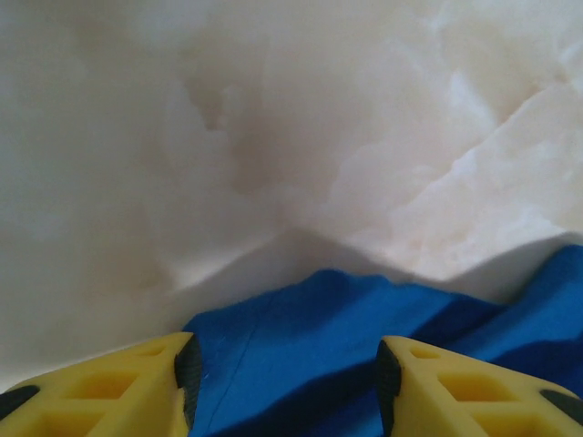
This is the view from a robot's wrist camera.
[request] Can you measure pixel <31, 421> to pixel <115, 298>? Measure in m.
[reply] Around 0.039 m
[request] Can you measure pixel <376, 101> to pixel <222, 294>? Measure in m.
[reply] Around 0.070 m
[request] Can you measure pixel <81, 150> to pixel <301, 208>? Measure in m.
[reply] Around 0.057 m
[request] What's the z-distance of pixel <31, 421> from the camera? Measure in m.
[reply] Around 0.055 m
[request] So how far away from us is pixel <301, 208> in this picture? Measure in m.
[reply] Around 0.102 m
